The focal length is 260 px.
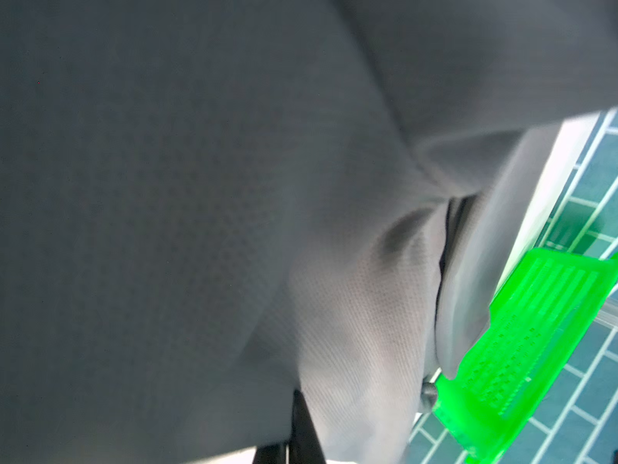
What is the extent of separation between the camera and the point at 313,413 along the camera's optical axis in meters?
0.101

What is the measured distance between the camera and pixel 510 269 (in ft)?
1.473

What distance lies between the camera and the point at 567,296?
0.423m

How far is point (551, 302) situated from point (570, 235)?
7.07 inches

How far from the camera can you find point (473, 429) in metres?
0.375

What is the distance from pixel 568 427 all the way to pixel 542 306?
0.868 feet

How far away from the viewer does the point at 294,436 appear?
6.6 centimetres

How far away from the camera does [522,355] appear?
0.400 meters

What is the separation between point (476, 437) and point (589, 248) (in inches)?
15.53

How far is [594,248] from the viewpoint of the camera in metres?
0.518

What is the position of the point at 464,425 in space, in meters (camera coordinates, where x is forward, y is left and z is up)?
(0.385, -0.226, -0.265)

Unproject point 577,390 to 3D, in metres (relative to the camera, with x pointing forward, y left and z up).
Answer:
(0.523, -0.507, -0.282)

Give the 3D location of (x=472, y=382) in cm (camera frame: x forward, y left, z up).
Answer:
(40.4, -24.6, -21.4)

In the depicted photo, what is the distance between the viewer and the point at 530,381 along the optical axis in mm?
376

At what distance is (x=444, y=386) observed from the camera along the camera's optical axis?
1.365 ft

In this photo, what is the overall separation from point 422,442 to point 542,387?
0.960 ft
